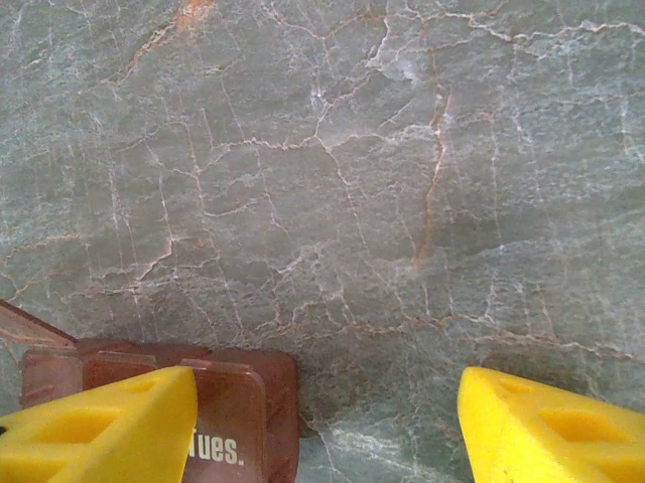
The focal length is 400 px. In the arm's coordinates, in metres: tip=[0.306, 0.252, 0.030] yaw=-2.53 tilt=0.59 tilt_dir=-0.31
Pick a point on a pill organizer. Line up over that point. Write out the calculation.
Pill organizer: pixel (252, 392)
Going straight down, the gripper lands at: (346, 369)
Error right in the picture ≈ -0.016 m
Error up in the picture ≈ -0.001 m
Picture right, in the arm's axes = (cos(yaw), sin(yaw)) = (cos(-2.53), sin(-2.53)) = (-0.819, -0.574)
Picture up, in the arm's axes = (-sin(yaw), cos(yaw)) = (0.574, -0.819)
Move = error right × picture right + error up × picture up = -0.016 × (-0.819, -0.574) + (-0.001) × (0.574, -0.819) = (0.013, 0.010) m
Target = tip + move = (0.306, 0.252) + (0.013, 0.010) = (0.319, 0.262) m
Distance to move = √(0.013² + 0.010²) = 0.016 m
Lined up before moving (within 0.02 m)? 0.016 < 0.02, so yes
